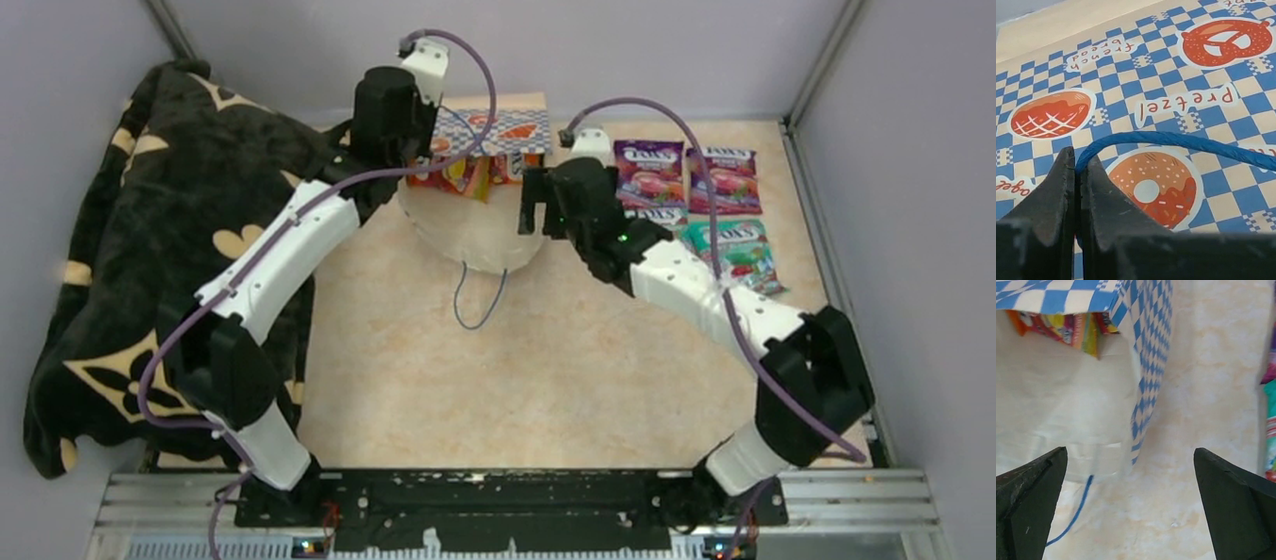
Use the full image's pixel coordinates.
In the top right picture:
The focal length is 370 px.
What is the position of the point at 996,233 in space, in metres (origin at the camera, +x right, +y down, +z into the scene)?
(-0.013, 0.009, 0.034)

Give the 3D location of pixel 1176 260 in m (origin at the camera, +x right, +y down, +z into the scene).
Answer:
(0.003, 0.010, 0.034)

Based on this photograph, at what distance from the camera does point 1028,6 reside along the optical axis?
18.95 inches

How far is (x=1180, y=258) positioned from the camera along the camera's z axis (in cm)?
3.4

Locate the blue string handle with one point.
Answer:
[1224,152]

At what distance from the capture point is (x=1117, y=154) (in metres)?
0.183

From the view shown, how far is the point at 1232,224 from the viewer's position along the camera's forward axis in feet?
0.505

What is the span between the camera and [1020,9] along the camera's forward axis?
1.578 feet

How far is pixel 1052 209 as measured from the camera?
8.6cm

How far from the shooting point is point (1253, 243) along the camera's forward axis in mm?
37

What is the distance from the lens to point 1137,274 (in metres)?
0.033
